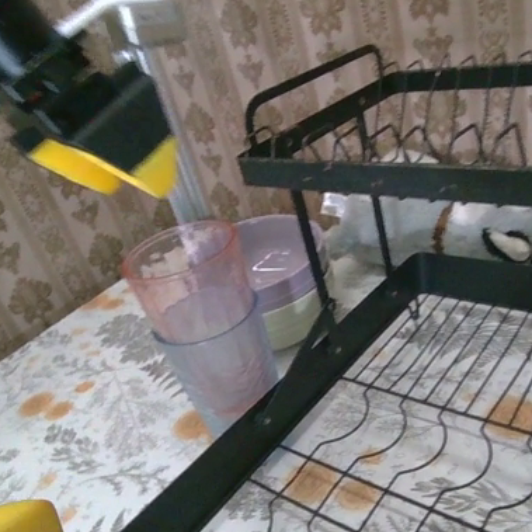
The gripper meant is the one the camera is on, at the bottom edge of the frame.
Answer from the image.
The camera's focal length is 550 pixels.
The side-to-side move that centers the gripper on the dish rack at pixel (413,496) is 6.4 cm to the right.
For the fingertips to be even with the dish rack at pixel (413,496), the arm must advance 24.0 cm.
